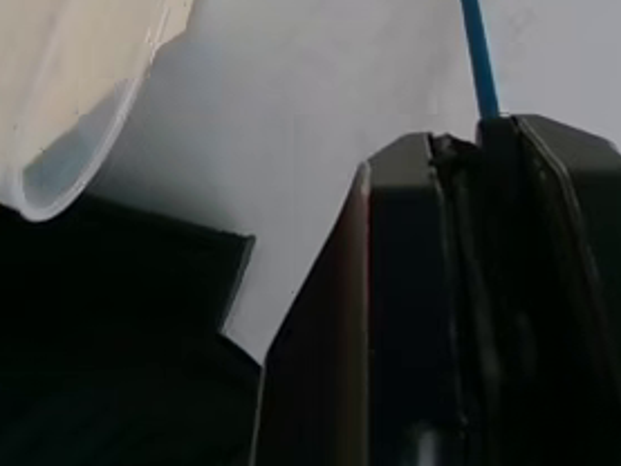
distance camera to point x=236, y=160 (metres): 0.837
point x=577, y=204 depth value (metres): 0.068
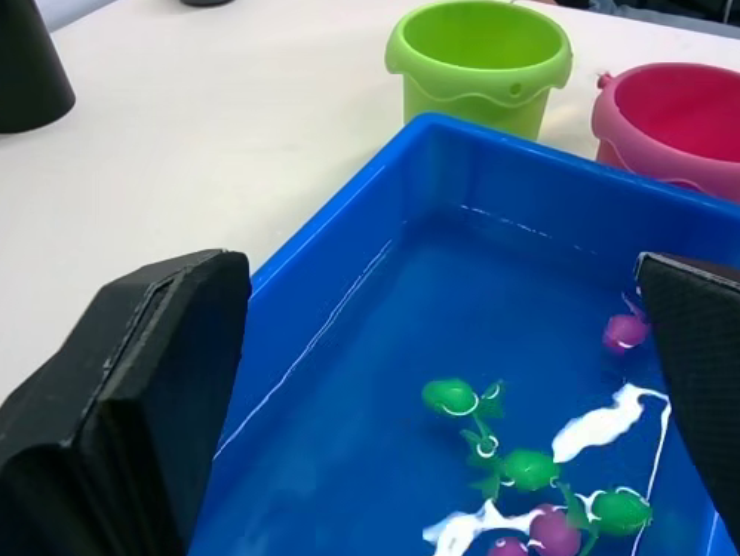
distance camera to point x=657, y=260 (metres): 0.092
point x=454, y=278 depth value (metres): 0.328
